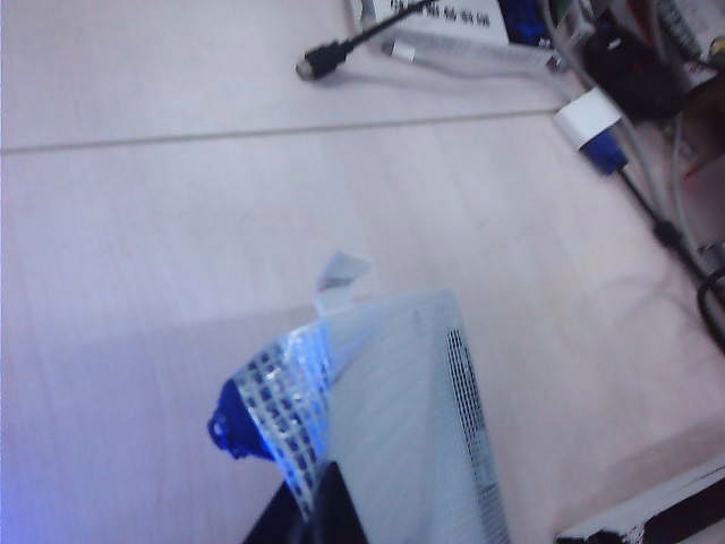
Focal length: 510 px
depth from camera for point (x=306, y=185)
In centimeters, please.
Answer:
Roughly 37.6 cm.
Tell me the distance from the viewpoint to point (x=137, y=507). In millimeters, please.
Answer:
It's 270 mm away.
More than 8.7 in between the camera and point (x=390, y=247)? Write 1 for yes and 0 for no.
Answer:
1
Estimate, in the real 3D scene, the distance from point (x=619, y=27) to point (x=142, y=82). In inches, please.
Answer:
It comes to 18.1 in.
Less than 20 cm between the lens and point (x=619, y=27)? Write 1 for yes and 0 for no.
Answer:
0
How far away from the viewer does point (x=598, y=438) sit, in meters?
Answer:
Point (x=598, y=438) sits about 0.382 m away.
